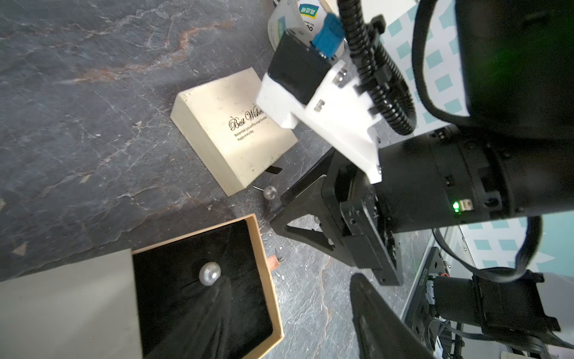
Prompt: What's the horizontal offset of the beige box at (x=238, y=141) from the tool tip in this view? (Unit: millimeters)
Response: 41 left

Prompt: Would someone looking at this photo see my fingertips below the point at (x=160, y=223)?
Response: yes

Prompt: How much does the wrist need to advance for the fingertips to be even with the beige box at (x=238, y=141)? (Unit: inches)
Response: 3.6

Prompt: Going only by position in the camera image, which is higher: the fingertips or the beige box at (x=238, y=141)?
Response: the beige box at (x=238, y=141)

